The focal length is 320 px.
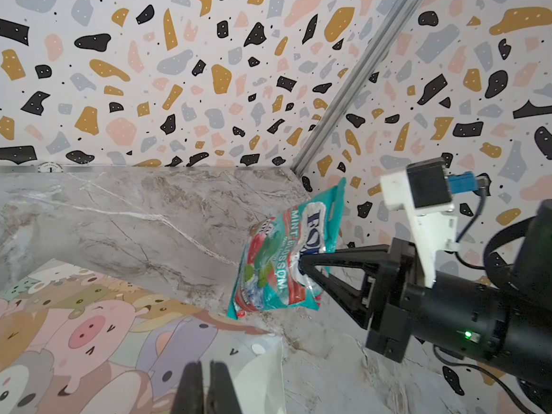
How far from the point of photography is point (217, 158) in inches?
28.96

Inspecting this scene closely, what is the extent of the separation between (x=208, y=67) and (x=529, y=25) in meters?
0.52

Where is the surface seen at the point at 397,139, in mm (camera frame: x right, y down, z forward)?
(248, -135, 750)

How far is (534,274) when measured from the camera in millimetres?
258

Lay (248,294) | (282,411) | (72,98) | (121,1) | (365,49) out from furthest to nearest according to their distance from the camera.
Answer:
1. (365,49)
2. (72,98)
3. (121,1)
4. (248,294)
5. (282,411)

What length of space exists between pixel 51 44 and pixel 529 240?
21.70 inches

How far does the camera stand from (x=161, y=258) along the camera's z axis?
0.48 metres

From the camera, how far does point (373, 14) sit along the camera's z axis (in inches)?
26.97

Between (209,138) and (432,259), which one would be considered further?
(209,138)

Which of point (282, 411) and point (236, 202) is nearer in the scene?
point (282, 411)

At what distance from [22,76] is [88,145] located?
0.502 ft

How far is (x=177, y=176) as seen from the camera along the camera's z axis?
631mm

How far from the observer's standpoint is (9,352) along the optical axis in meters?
0.19

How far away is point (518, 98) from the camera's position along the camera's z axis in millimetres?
619

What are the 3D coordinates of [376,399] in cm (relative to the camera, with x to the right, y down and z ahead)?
(14.6, 27.5, 53.4)

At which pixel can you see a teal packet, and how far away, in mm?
(278, 262), 352 mm

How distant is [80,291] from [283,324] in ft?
1.16

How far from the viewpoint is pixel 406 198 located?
281mm
